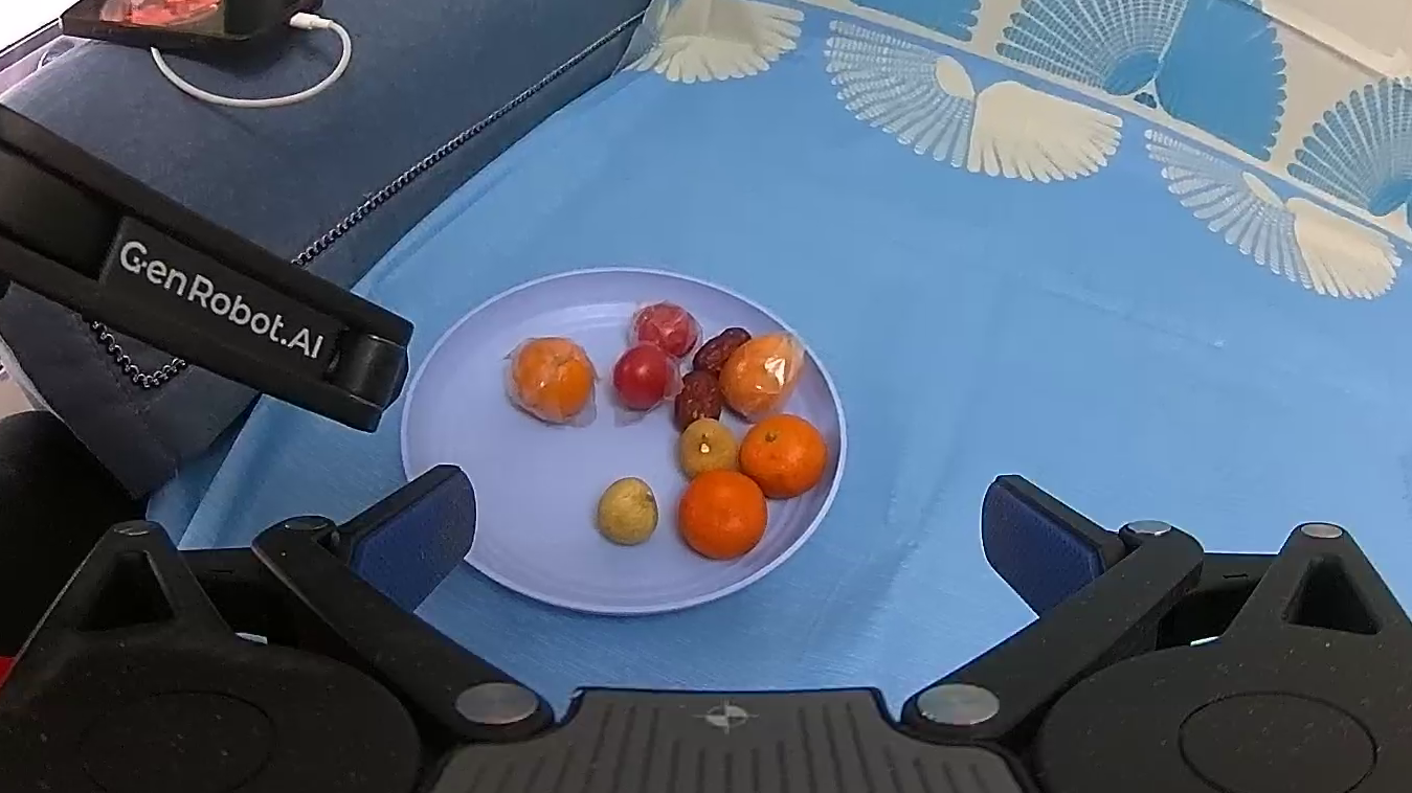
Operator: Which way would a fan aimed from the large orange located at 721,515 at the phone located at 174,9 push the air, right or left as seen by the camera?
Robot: left
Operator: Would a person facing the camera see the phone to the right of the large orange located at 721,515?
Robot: yes
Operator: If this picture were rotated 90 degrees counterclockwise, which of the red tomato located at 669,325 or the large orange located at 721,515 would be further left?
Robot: the red tomato
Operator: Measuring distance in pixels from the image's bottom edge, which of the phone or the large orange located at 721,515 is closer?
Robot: the large orange
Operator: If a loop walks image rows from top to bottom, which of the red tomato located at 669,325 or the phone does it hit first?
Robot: the phone
